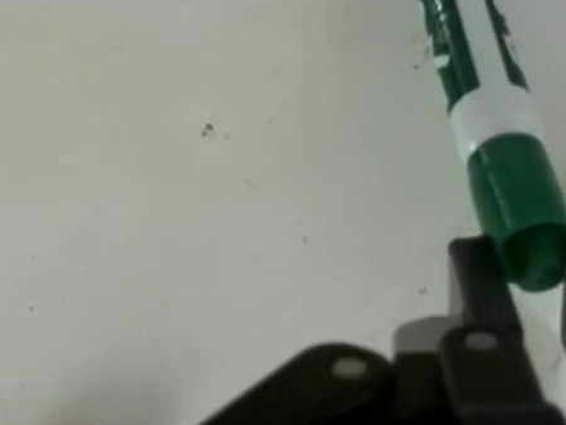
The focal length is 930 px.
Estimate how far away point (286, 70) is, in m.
0.231
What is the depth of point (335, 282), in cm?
21.5
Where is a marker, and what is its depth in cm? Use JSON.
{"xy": [518, 198], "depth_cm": 17.0}
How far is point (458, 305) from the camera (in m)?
0.150
